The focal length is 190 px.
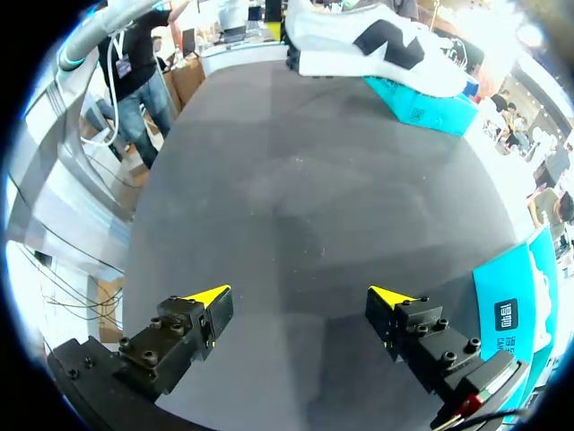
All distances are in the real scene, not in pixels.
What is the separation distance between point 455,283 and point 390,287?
140mm

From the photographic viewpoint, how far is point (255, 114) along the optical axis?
40.5 centimetres

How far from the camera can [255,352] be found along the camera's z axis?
194 millimetres

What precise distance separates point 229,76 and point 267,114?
0.412 m

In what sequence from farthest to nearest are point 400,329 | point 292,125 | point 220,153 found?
1. point 292,125
2. point 220,153
3. point 400,329

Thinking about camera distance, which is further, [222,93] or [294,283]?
[222,93]

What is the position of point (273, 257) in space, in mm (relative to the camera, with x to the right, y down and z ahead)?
(-35, 50, 252)

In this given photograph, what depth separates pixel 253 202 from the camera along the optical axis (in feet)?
0.953

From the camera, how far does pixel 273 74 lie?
0.543 meters

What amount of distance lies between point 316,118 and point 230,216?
0.981ft

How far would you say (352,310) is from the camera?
221mm

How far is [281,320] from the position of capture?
0.215 meters

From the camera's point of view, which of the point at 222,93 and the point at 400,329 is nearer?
the point at 400,329

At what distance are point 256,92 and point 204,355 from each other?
61.6cm

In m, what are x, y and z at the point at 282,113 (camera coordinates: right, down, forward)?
(-0.041, -0.261, 0.406)

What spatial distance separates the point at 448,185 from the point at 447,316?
0.922ft

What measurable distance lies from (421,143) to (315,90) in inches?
13.51

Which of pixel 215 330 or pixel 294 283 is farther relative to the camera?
pixel 294 283

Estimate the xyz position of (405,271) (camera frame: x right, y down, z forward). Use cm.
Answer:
(15.9, 7.6, 24.3)

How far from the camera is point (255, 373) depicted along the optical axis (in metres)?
0.180

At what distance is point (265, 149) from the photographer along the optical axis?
0.345 metres

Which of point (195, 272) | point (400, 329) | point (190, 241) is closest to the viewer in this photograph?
point (400, 329)

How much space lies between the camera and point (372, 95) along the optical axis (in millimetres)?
485
